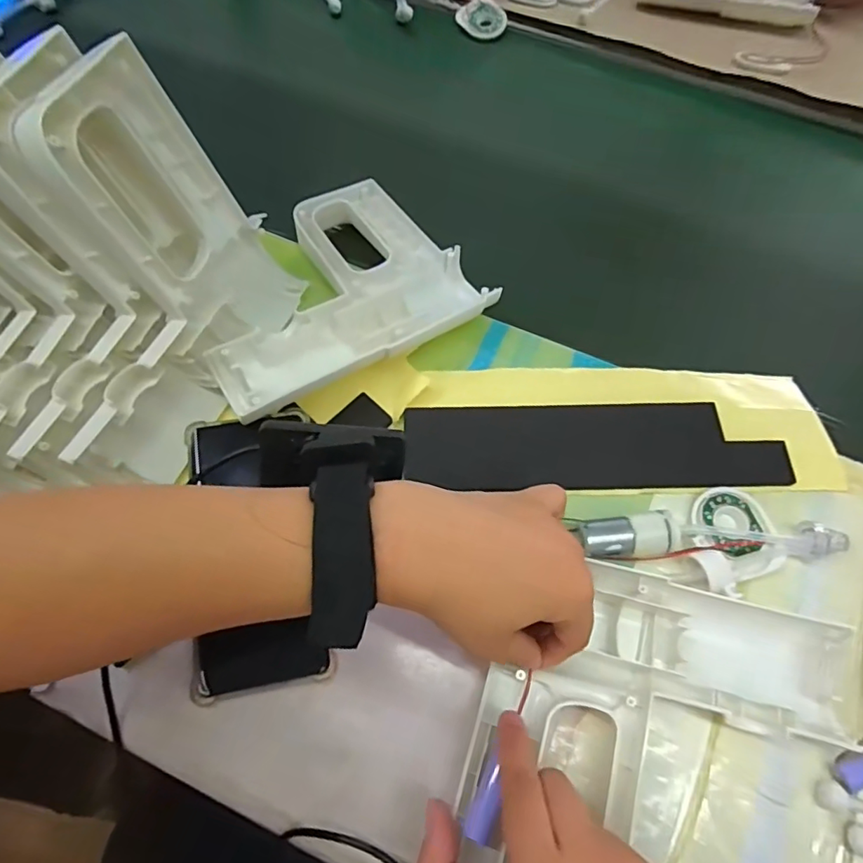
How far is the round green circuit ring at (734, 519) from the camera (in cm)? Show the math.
Endpoints: (692, 523), (766, 523)
Actual size ≈ 4.7 cm
Apparent size = 766 − 692 = 74 px
Focal length ≈ 530 px
Depth = focal length × actual size / apparent size = 530 × 4.7 / 74 = 33.7 cm
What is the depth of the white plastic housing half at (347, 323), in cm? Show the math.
Endpoints: (211, 371), (458, 247)
Actual size ≈ 20.6 cm
Apparent size = √((458 − 211)² + (371 − 247)²) = 276 px
Depth = focal length × actual size / apparent size = 530 × 20.6 / 276 = 39.6 cm
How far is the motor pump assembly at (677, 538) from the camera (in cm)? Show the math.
Endpoints: (573, 535), (847, 537)
Actual size ≈ 17.0 cm
Apparent size = √((847 − 573)² + (537 − 535)²) = 274 px
Depth = focal length × actual size / apparent size = 530 × 17.0 / 274 = 32.9 cm
